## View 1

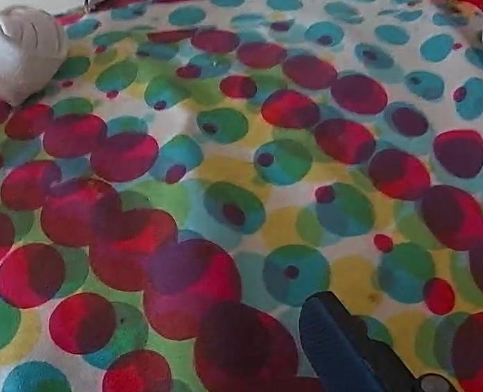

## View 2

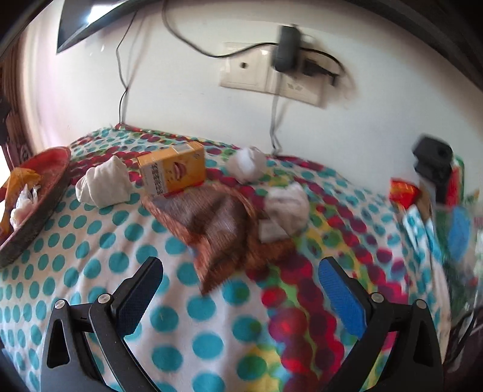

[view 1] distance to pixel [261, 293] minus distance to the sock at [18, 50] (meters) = -0.04
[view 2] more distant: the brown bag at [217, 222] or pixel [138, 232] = pixel [138, 232]
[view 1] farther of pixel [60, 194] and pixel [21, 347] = pixel [60, 194]
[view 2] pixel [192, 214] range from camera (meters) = 0.14
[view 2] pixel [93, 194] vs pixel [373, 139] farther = pixel [373, 139]
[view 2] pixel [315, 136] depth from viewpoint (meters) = 0.28
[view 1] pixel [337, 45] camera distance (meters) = 0.23
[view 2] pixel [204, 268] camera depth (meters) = 0.12
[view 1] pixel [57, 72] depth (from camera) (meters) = 0.22
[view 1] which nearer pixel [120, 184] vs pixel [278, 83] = pixel [120, 184]
